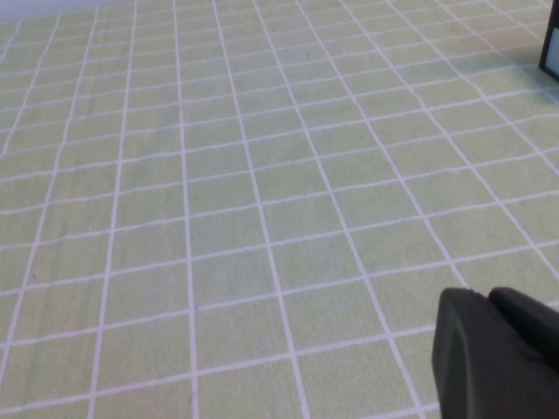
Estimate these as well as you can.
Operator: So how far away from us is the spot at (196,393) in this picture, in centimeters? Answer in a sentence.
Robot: The depth of the spot at (196,393) is 29 centimeters.
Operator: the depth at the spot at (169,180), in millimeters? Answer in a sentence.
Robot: The spot at (169,180) appears at a camera distance of 438 millimeters.
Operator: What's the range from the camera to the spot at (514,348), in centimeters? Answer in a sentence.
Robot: In camera coordinates, the spot at (514,348) has a depth of 8 centimeters.
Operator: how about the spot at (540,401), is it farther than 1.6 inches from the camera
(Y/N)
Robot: Y
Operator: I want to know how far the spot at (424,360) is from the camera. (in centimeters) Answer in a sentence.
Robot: The z-distance from the camera to the spot at (424,360) is 29 centimeters.
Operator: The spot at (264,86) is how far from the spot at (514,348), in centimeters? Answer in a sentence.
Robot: From the spot at (514,348) to the spot at (264,86) it is 49 centimeters.
